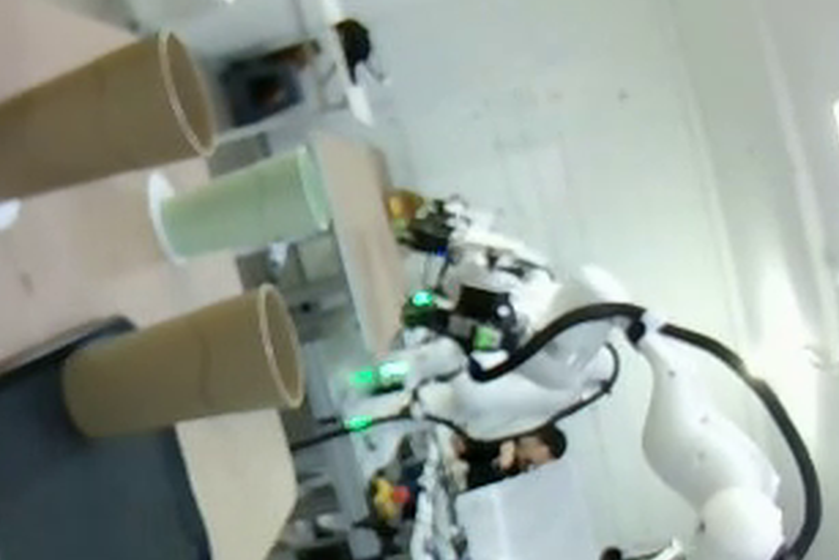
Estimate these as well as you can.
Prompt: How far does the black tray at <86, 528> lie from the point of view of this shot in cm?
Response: 68.9 centimeters.

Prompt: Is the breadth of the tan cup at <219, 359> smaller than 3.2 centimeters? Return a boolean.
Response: False

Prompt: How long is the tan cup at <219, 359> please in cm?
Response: 17.2 centimeters.

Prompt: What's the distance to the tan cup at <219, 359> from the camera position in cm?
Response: 66.4 centimeters.

